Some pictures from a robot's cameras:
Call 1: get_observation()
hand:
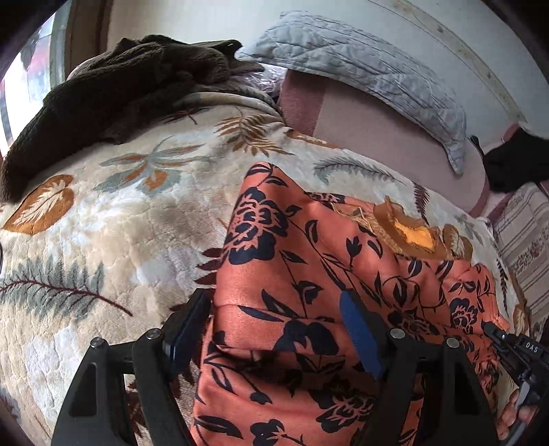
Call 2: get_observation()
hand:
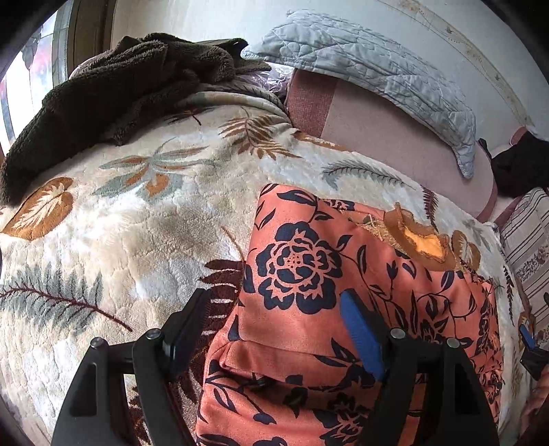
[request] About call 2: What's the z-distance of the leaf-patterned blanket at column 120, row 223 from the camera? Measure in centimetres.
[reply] 15.0 centimetres
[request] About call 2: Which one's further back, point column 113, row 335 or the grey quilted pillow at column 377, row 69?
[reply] The grey quilted pillow at column 377, row 69
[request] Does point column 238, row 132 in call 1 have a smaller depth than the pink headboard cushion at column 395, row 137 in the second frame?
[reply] Yes
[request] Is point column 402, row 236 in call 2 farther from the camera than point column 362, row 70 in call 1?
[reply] No
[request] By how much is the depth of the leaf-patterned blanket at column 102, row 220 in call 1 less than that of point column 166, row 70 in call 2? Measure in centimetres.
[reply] 11.0 centimetres
